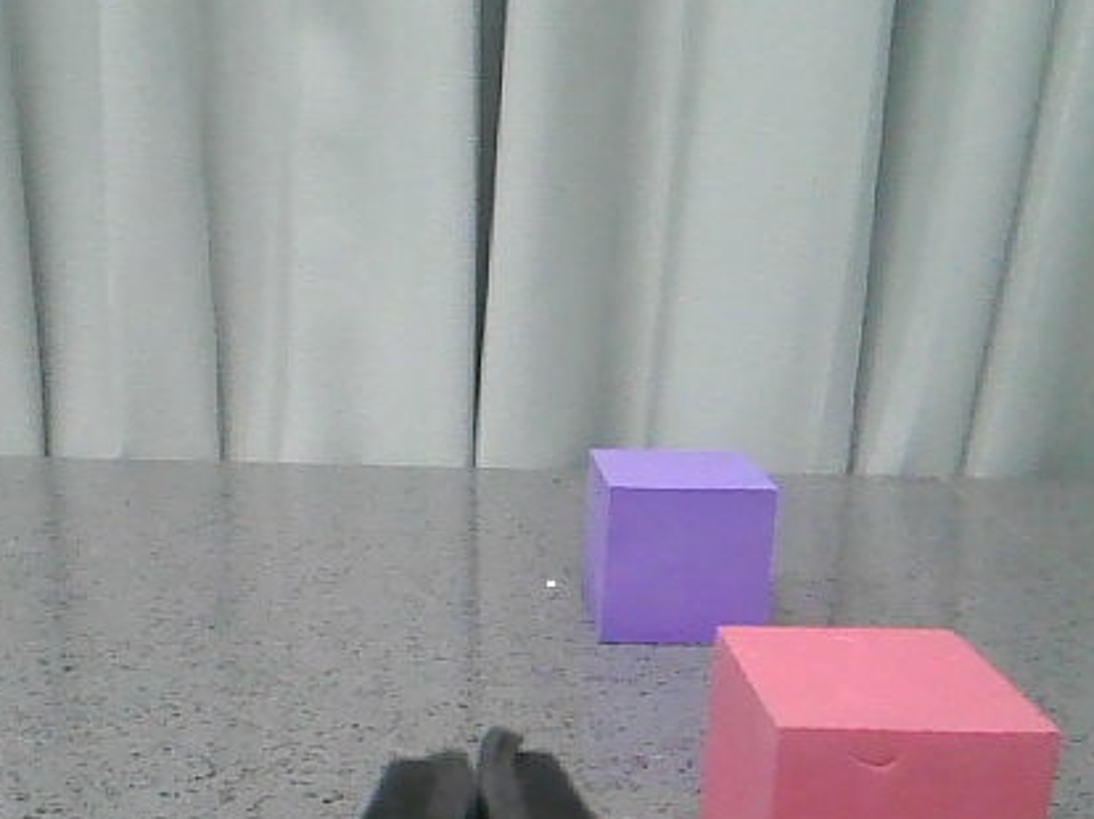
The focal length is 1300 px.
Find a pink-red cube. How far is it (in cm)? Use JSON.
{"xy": [875, 759], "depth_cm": 27.3}
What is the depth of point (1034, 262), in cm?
66.7
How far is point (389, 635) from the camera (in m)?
0.479
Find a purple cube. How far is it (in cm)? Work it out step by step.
Position in the image: (675, 519)
Opposite edges: (678, 640), (684, 453)
Apparent span = √((684 − 678)² + (640 − 453)²) = 187 px
Real span ≈ 7.0 cm
Distance = focal length × real span ÷ apparent span = 1300 × 7.0 ÷ 187 = 48.7 cm
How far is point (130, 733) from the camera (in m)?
0.395
